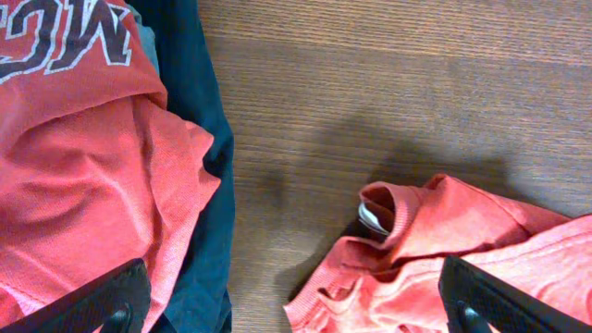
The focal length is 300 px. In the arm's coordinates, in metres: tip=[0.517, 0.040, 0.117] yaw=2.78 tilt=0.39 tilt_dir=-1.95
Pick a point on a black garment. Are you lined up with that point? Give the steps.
Black garment: pixel (198, 309)
Spot straight below the gripper: (294, 201)
Offset right in the picture: about -0.052 m
Offset up in the picture: about -0.047 m
Picture right, in the arm's axes = (cos(yaw), sin(yaw)) = (cos(2.78), sin(2.78)) = (-0.935, 0.354)
Picture up, in the arm's axes = (-sin(yaw), cos(yaw)) = (-0.354, -0.935)
Move = offset right * picture right + offset up * picture up = -0.052 * (-0.935, 0.354) + (-0.047) * (-0.354, -0.935) = (0.065, 0.026) m
Goal = tip + move = (0.517, 0.040) + (0.065, 0.026) = (0.582, 0.066) m
Distance to move = sqrt(0.065^2 + 0.026^2) = 0.070 m
Lined up (within 0.02 m)? 0.070 >= 0.02, so no
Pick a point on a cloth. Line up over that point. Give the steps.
Cloth: pixel (484, 237)
Spot straight below the gripper: (294, 201)
Offset right in the picture: about 0.118 m
Offset up in the picture: about -0.015 m
Picture right, in the arm's axes = (cos(yaw), sin(yaw)) = (cos(2.78), sin(2.78)) = (-0.935, 0.354)
Picture up, in the arm's axes = (-sin(yaw), cos(yaw)) = (-0.354, -0.935)
Move = offset right * picture right + offset up * picture up = 0.118 * (-0.935, 0.354) + (-0.015) * (-0.354, -0.935) = (-0.105, 0.056) m
Goal = tip + move = (0.517, 0.040) + (-0.105, 0.056) = (0.412, 0.096) m
Distance to move = sqrt((-0.105)^2 + 0.056^2) = 0.119 m
Lined up before the move (within 0.02 m)? 0.119 >= 0.02, so no
